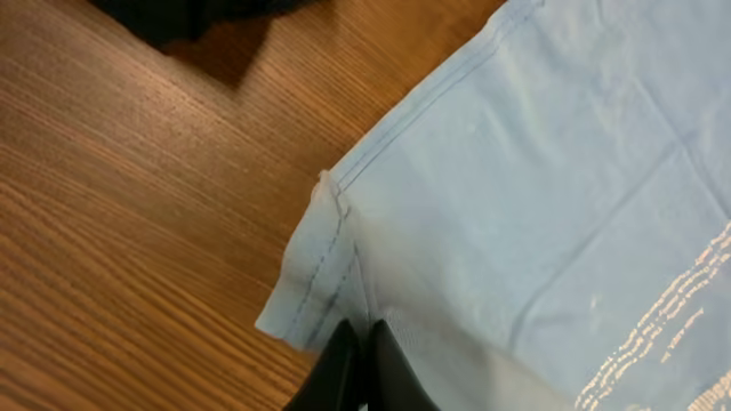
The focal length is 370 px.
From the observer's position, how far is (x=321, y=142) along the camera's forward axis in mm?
218

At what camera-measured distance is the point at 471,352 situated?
9.49 inches

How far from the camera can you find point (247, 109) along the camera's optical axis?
0.208m

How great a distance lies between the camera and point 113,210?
197mm

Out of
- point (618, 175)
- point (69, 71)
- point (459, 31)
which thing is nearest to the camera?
point (69, 71)

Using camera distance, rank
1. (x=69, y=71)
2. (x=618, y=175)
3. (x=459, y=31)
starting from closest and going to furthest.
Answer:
(x=69, y=71) < (x=459, y=31) < (x=618, y=175)

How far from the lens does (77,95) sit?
19.0 cm

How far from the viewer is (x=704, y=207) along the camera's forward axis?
0.885ft

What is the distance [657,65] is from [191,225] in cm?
32.1

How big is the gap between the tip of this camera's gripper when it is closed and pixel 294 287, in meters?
0.130

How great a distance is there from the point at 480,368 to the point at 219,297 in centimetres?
17.2

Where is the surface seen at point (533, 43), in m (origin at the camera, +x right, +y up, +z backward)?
(0.108, 0.104, -0.236)

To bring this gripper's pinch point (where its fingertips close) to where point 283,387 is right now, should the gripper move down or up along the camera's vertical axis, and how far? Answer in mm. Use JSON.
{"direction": "down", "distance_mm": 76}

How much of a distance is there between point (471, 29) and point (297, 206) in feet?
0.508

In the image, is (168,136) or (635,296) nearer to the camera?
(168,136)

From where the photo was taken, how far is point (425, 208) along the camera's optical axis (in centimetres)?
22.8

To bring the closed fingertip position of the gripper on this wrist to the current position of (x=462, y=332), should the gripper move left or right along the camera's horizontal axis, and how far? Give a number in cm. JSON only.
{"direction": "right", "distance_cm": 6.2}

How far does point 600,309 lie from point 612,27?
193 mm

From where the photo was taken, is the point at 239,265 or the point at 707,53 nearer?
the point at 239,265

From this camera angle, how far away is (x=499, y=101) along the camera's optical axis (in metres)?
0.235

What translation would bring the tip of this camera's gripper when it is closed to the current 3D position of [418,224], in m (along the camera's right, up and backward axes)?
(0.033, 0.023, -0.132)

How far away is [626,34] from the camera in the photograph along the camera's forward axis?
9.73 inches

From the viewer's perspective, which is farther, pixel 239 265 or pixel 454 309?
pixel 454 309

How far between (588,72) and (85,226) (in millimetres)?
318

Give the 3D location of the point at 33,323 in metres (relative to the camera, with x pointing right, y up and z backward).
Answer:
(-0.175, -0.062, -0.193)

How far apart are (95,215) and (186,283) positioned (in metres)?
0.059

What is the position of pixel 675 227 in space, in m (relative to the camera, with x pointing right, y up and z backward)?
(0.226, -0.016, -0.267)
